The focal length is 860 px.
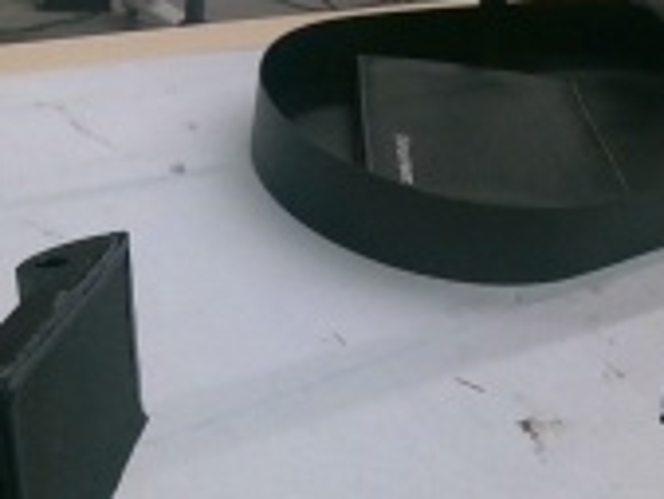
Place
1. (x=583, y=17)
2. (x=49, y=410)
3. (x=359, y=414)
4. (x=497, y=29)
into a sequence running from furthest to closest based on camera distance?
(x=583, y=17) > (x=497, y=29) > (x=359, y=414) > (x=49, y=410)

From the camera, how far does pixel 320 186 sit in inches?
10.90

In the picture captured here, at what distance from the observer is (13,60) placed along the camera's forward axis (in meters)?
0.362

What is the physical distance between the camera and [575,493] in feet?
0.683

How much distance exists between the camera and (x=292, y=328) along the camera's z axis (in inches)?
9.66

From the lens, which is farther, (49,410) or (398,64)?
(398,64)

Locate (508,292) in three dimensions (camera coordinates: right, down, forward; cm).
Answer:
(5.7, 1.4, 27.4)

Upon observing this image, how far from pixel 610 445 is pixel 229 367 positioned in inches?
4.06

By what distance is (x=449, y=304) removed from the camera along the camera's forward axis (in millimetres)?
264

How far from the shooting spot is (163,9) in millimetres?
2017

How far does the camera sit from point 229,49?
406 millimetres

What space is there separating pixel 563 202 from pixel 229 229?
11.8 centimetres

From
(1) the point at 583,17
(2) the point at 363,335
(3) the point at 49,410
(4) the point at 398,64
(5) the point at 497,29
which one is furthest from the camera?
(1) the point at 583,17

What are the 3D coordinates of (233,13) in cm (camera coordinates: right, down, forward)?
(-25.3, -60.7, 222.8)

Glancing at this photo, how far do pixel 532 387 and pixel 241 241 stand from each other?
0.335 ft

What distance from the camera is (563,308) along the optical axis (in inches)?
10.69

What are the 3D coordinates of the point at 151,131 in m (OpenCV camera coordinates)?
(-0.069, -0.045, 0.328)

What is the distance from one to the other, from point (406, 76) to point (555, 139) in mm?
69

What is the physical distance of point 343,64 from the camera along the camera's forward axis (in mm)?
374

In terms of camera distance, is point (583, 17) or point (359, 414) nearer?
point (359, 414)

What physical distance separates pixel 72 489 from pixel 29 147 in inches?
9.53
